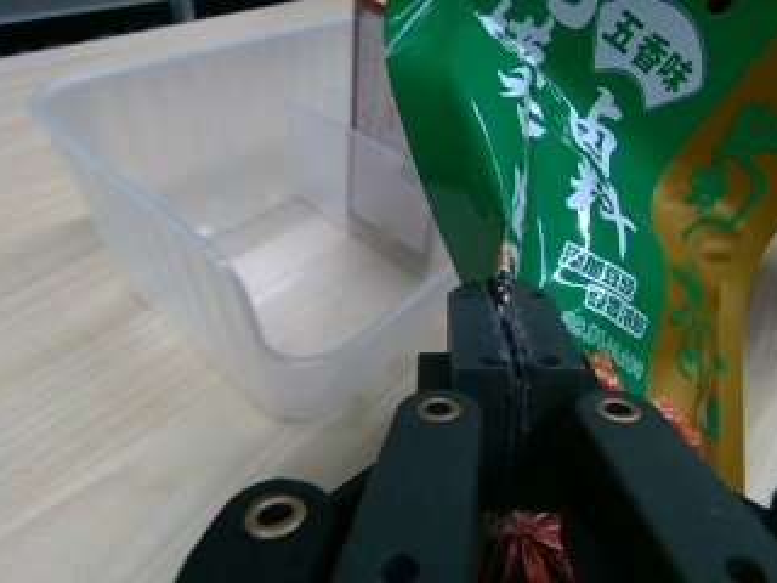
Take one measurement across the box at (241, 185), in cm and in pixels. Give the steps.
True size ≈ 16.8 cm
Opposite edges: (187, 52), (332, 408)
Size in the image = √((332 − 187)² + (408 − 52)²) = 384 px
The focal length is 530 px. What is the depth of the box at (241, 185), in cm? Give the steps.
Depth = focal length × true size / size in the image = 530 × 16.8 / 384 = 23.2 cm
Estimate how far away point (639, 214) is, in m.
0.152
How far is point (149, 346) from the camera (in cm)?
22.6
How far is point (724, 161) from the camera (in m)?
0.154
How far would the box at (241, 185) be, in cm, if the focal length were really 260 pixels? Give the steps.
Depth = focal length × true size / size in the image = 260 × 16.8 / 384 = 11.4 cm
